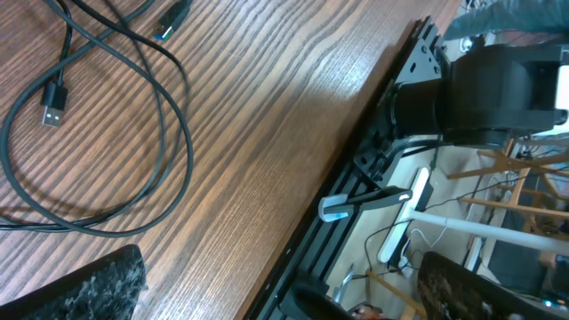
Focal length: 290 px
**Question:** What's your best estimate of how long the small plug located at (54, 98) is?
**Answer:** Approximately 0.029 m.

